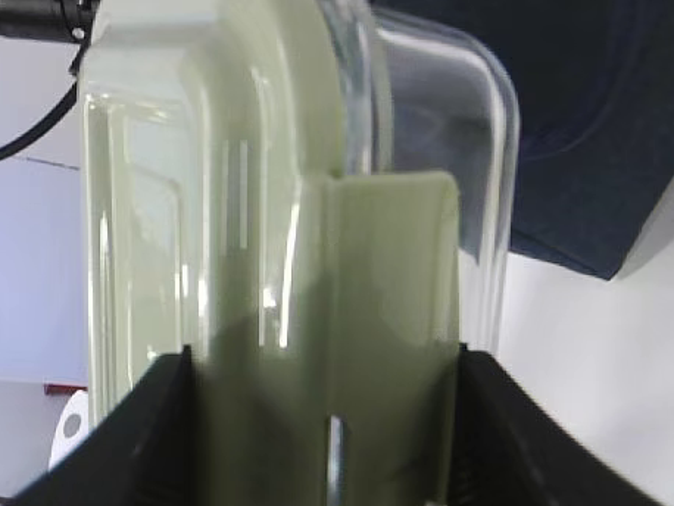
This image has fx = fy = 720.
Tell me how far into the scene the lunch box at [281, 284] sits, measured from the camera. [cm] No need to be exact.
9 cm from the camera.
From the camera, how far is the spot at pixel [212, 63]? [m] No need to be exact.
That's 0.10 m.
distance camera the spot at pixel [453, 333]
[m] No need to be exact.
The spot at pixel [453, 333] sits about 0.11 m away.
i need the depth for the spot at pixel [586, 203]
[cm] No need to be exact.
The spot at pixel [586, 203] sits about 35 cm away.
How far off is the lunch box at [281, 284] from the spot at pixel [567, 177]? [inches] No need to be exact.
Close to 11 in.
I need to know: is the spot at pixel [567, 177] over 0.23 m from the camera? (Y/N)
Y.
